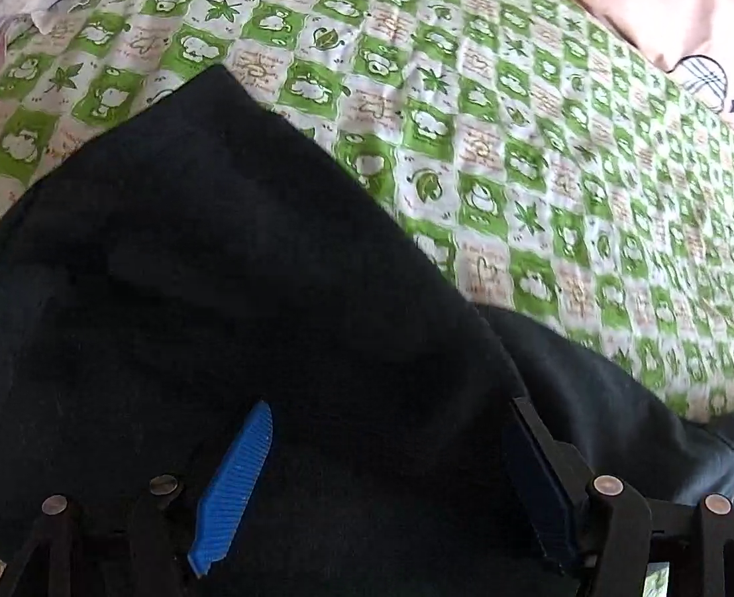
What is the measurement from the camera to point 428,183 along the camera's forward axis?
239 mm

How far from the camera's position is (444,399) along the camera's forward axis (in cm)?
15.1

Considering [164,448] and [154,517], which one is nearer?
[154,517]

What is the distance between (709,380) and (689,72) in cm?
46.7

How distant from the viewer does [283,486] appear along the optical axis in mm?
137

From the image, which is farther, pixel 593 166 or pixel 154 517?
pixel 593 166

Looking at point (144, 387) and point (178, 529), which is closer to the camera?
point (178, 529)

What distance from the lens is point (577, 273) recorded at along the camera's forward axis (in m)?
0.265

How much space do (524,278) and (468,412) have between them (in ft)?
0.408

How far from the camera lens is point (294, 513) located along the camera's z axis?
13.3 centimetres

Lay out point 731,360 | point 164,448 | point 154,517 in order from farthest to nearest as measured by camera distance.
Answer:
point 731,360 → point 164,448 → point 154,517

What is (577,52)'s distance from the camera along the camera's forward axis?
13.61 inches

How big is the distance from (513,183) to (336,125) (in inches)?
5.08

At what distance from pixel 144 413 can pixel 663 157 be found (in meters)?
0.567

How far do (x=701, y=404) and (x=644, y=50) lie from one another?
18.43 inches

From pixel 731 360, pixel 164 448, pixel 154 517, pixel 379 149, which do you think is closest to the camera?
pixel 154 517

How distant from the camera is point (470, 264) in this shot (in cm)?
23.0

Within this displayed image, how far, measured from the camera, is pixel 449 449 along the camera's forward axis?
0.489 feet

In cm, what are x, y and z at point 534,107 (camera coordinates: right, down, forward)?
(14.6, -16.9, 31.1)

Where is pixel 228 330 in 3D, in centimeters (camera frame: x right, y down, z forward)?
(-5.4, 1.3, 15.4)

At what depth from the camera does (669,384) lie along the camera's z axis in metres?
0.263

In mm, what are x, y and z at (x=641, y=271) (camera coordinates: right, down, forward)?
(236, -23, 294)

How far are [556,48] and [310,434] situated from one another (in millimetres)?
425
